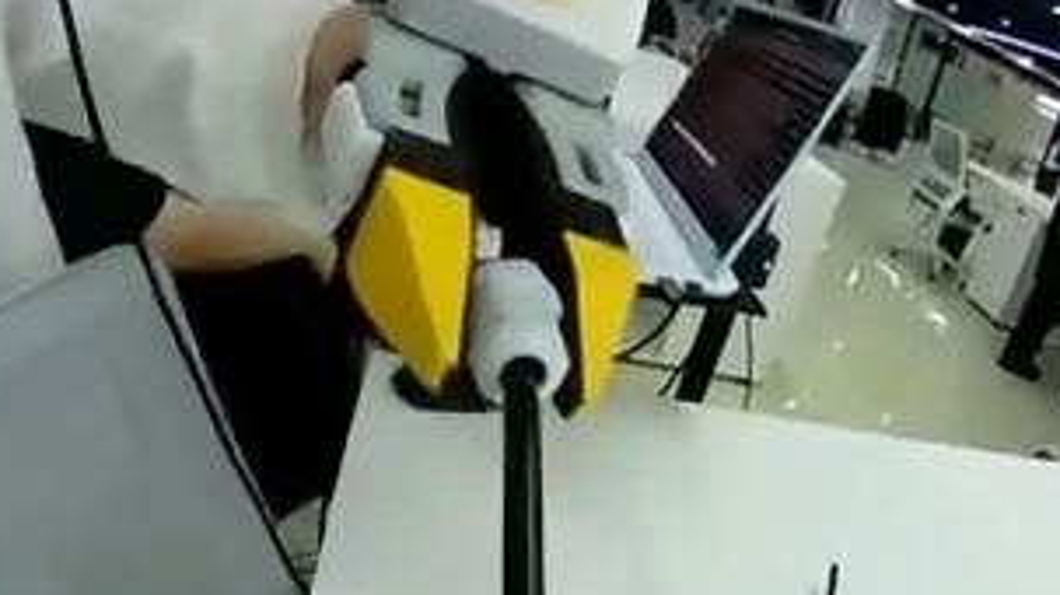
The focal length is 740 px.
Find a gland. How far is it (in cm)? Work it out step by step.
Location: (512, 327)
Edge pixels: (469, 335), (559, 322)
Size in pixels = √((559 - 469)² + (335 - 322)²) = 91 px
True size ≈ 1.8 cm
Distance from the camera = focal length × true size / size in pixels = 740 × 1.8 / 91 = 14.6 cm
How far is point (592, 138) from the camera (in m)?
0.226
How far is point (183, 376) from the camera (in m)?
0.343
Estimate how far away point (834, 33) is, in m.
0.561
